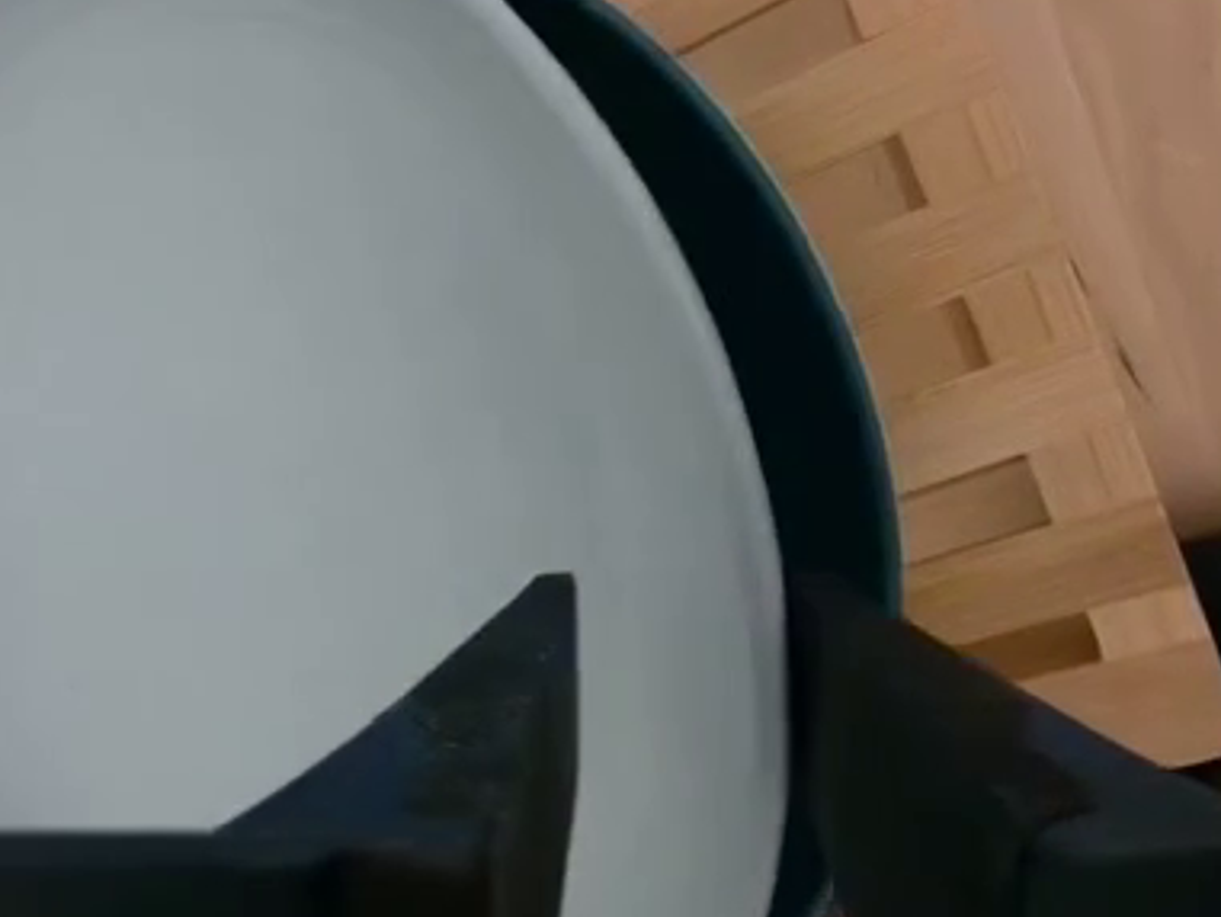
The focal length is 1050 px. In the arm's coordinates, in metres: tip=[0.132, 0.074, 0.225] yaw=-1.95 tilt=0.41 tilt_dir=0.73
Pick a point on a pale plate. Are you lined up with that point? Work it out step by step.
Pale plate: pixel (235, 357)
Going straight down, the gripper lands at: (906, 364)
Offset right in the image ~ -0.080 m
Offset up in the image ~ 0.021 m
Image right, in the arm's axes = (cos(yaw), sin(yaw)) = (cos(-1.95), sin(-1.95)) = (-0.370, -0.929)
Image up, in the arm's axes = (-sin(yaw), cos(yaw)) = (0.929, -0.370)
Move = offset right * image right + offset up * image up = -0.080 * (-0.370, -0.929) + 0.021 * (0.929, -0.370) = (0.049, 0.067) m
Target = tip + move = (0.132, 0.074) + (0.049, 0.067) = (0.181, 0.141) m
Length of the move = sqrt(0.049**2 + 0.067**2) = 0.083 m
Lined up (within 0.02 m)? 0.083 >= 0.02, so no
